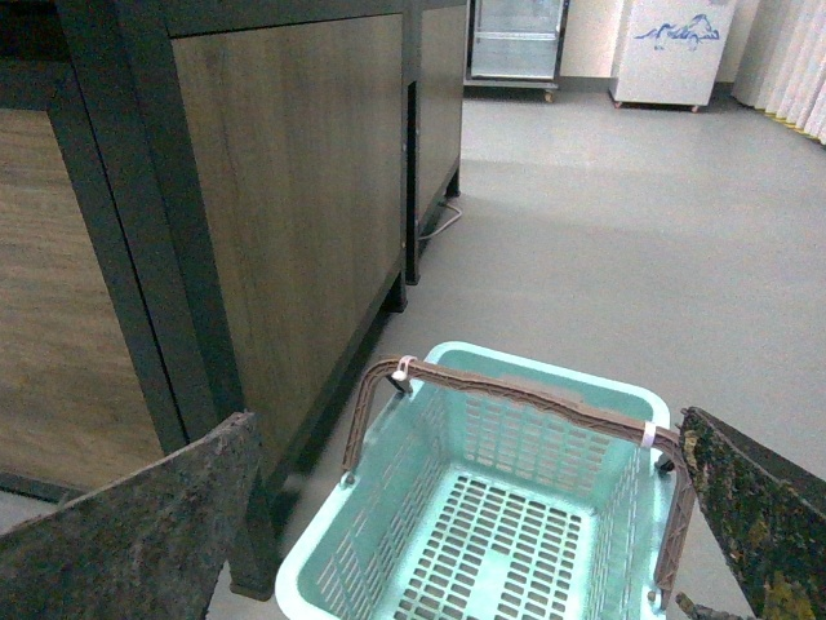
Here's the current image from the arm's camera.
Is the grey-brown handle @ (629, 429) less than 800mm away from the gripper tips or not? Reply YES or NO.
YES
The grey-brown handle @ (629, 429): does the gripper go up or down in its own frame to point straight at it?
down
